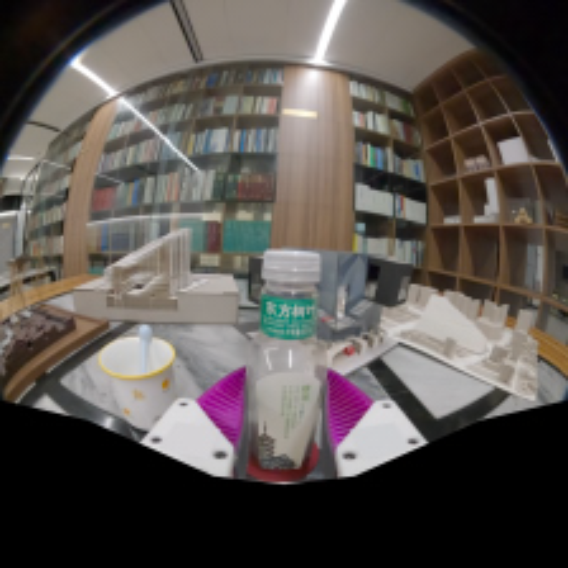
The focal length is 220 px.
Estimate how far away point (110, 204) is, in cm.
180.0
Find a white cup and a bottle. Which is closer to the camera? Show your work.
White cup: at (143, 399), depth ≈ 16.9 cm
Bottle: at (287, 374), depth ≈ 13.2 cm
Compare the depths: 13.2 < 16.9
Closer to the camera: bottle
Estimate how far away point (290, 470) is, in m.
0.155
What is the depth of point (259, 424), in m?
0.143
